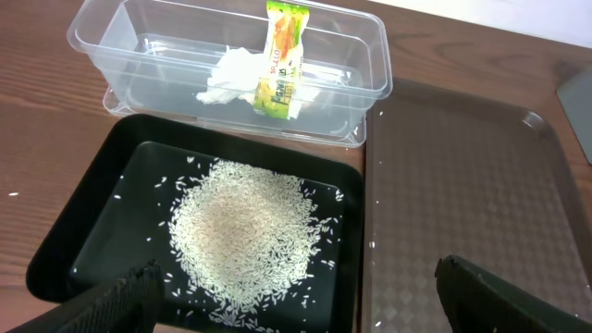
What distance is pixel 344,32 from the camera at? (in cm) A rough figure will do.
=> That's 39 cm.
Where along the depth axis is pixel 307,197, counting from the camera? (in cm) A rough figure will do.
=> It's about 35 cm away.
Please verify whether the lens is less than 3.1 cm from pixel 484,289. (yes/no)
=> No.
